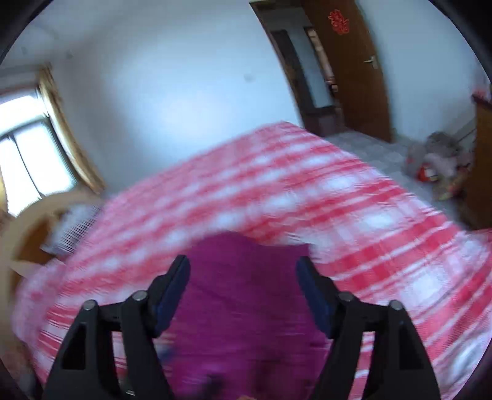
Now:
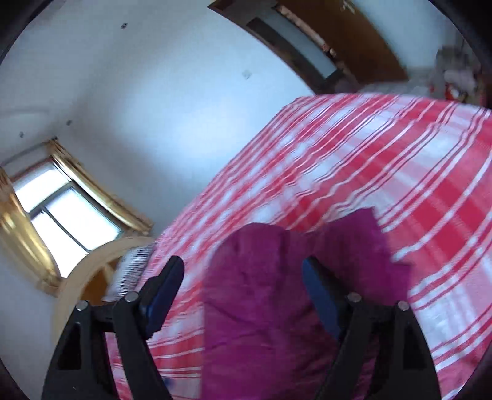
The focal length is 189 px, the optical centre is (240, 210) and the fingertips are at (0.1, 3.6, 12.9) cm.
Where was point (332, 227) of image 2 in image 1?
[283, 248]
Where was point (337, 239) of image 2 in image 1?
[284, 257]
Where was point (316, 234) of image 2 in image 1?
[271, 251]
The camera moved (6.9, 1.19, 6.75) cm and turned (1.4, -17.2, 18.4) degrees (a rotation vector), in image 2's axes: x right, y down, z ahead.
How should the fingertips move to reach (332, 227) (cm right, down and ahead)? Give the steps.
In image 1: (283, 248)
Lens distortion: too large to triangulate
Depth ≈ 20.6 cm
Right of the camera ≈ 11.1 cm
Down from the camera ≈ 2.1 cm
From the fingertips = (right, down, depth) − fingertips = (11.1, 2.1, 20.6) − (0.1, 3.6, 12.9) = (11.0, -1.5, 7.7) cm
Is that point where the fingertips would close? no
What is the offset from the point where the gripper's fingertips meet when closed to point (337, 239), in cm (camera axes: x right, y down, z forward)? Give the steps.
In image 1: (284, 257)
Lens distortion: too large to triangulate
Depth ≈ 19.0 cm
Right of the camera ≈ 10.9 cm
Down from the camera ≈ 3.3 cm
From the fingertips = (right, down, depth) − fingertips = (10.9, 3.3, 19.0) − (0.1, 3.6, 12.9) = (10.8, -0.3, 6.1) cm
Is that point where the fingertips would close? no
